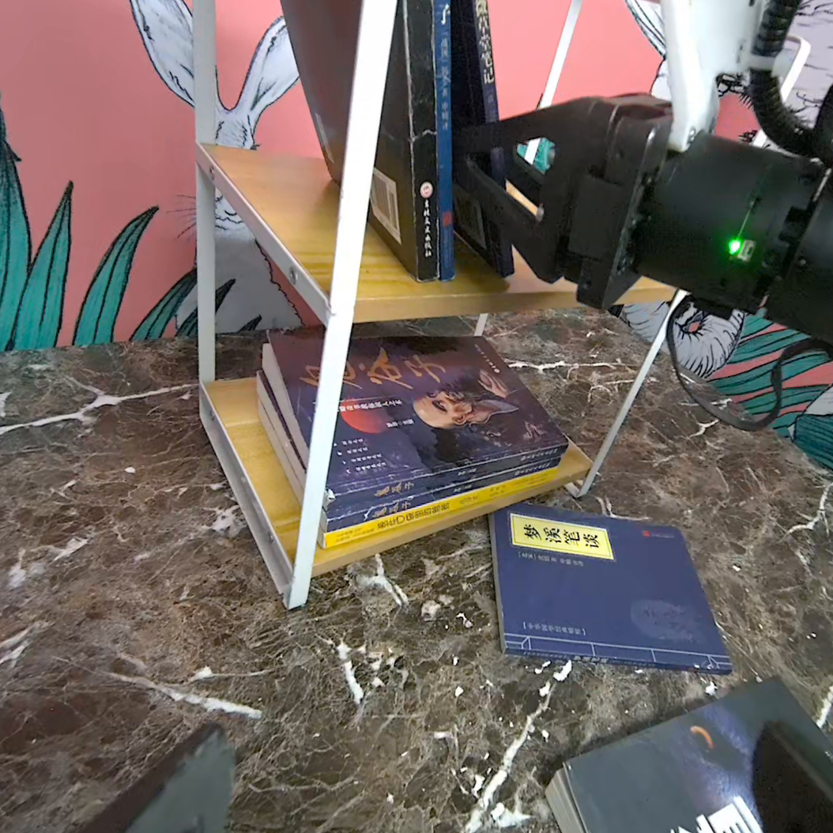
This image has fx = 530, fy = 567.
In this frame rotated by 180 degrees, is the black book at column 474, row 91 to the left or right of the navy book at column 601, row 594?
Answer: right
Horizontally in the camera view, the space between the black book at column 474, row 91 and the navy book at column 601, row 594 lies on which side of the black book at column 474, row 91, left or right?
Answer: right
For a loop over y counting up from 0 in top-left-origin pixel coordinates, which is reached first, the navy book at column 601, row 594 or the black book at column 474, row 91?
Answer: the black book
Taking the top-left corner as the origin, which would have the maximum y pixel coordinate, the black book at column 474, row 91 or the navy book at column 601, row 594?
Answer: the navy book
